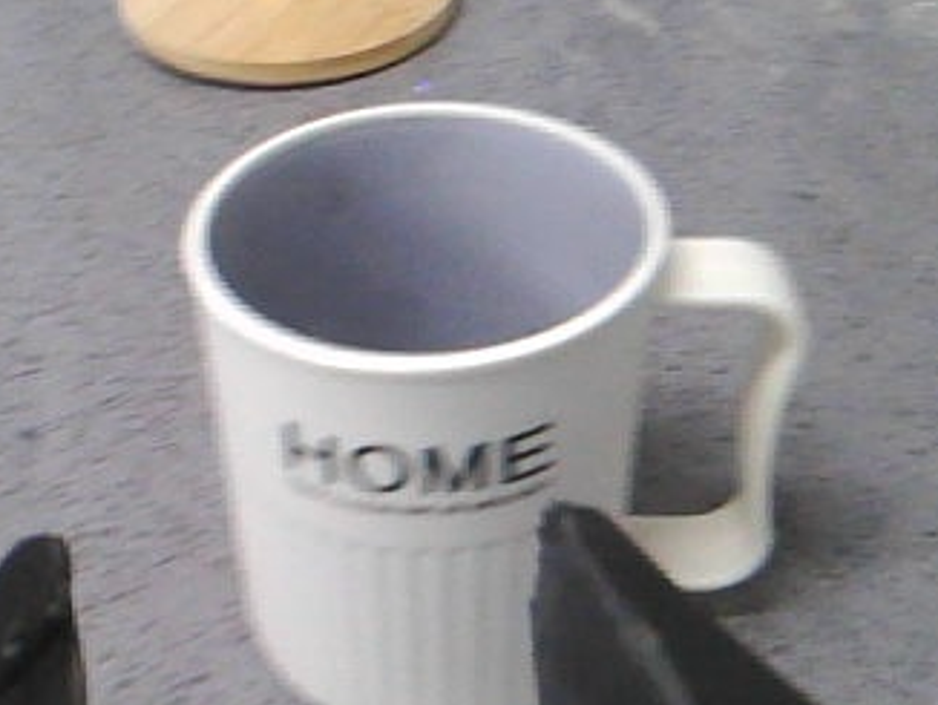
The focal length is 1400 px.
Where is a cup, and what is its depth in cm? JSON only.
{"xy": [427, 283], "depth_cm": 28.2}
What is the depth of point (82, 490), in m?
0.327
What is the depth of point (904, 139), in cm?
41.9
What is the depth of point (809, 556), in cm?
29.3
